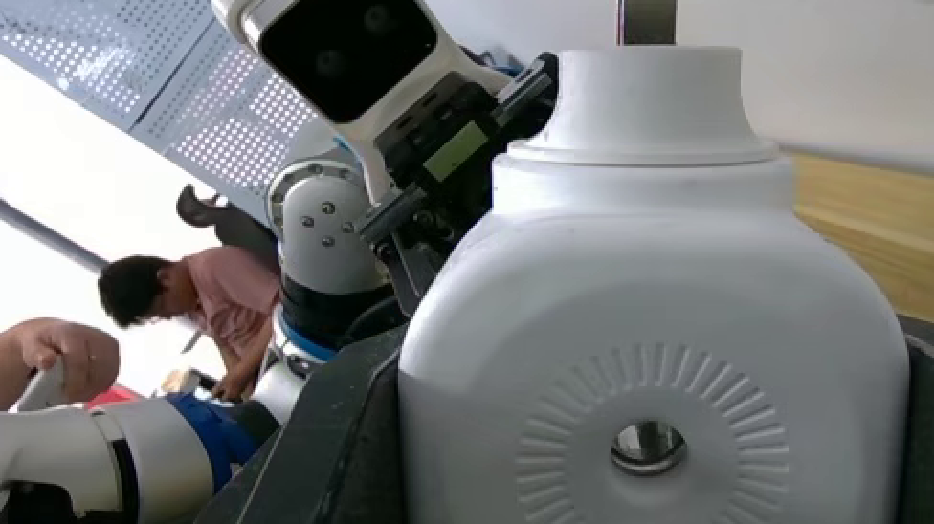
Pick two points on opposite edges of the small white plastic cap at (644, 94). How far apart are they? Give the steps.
True span ≈ 1.3 cm
Edge pixels: (644, 46), (644, 165)
Span in pixels = 165 - 46 = 119 px
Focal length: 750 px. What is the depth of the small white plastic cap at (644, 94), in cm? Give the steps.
Depth = focal length · true span / span in pixels = 750 · 1.3 / 119 = 8.2 cm
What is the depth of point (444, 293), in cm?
8.0
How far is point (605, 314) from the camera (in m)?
0.077
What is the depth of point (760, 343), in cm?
7.8
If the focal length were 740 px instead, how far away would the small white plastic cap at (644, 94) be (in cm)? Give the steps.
Depth = focal length · true span / span in pixels = 740 · 1.3 / 119 = 8.1 cm
